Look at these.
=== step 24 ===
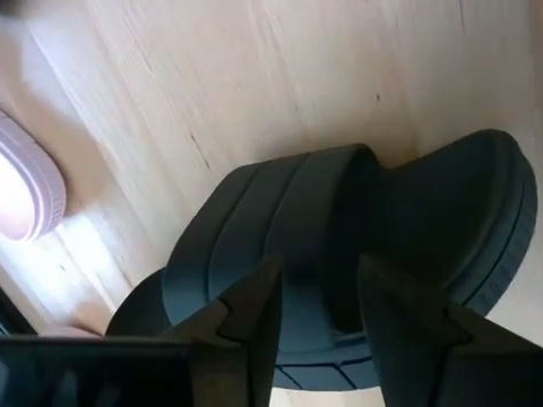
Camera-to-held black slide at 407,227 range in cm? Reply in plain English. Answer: I'd estimate 11.6 cm.
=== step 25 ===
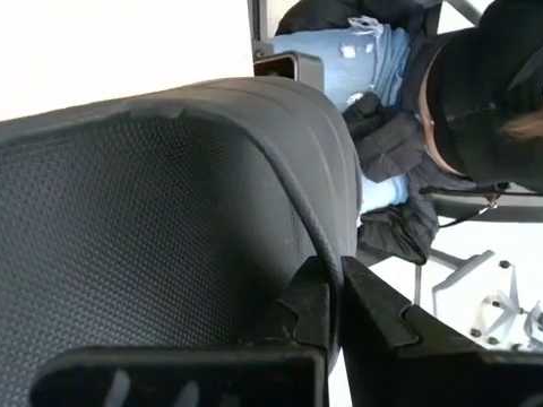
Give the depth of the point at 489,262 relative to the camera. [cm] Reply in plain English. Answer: Close to 83.3 cm.
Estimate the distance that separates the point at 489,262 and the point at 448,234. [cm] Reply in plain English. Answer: 13.4 cm or so.
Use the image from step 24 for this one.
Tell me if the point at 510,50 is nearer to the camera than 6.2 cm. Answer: no
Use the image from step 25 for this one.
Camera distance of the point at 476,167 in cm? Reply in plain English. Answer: Approximately 62.2 cm.
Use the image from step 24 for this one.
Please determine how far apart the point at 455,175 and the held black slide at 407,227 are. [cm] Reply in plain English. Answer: Close to 2.4 cm.
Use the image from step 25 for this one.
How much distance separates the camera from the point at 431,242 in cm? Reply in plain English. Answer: Depth: 80.5 cm.
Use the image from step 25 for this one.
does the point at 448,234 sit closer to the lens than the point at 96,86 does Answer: no
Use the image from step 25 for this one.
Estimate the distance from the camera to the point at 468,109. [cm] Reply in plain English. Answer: About 58.9 cm.
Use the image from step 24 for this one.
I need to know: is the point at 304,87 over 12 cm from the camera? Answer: yes
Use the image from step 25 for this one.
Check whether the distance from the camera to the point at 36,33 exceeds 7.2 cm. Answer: yes
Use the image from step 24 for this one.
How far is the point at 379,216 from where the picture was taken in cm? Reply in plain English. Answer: Roughly 12.8 cm from the viewpoint.
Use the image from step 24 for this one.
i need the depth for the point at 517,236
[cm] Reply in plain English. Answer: Looks like 10.1 cm.
